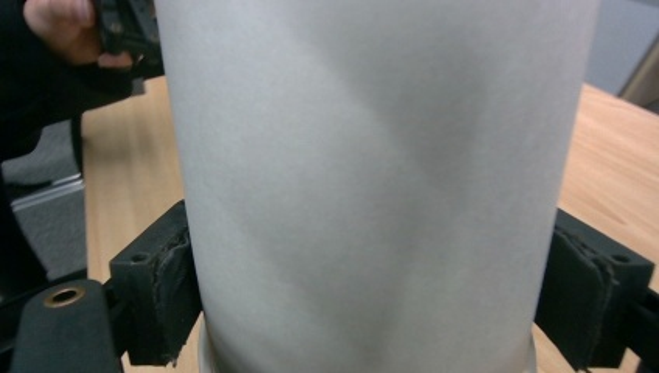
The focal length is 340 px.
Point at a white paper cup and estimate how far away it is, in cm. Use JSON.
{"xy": [373, 177], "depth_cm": 4.5}
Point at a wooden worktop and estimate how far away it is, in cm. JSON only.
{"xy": [606, 163], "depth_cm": 33.2}
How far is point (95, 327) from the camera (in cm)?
5.2
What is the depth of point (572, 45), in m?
0.046
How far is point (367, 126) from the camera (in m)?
0.043
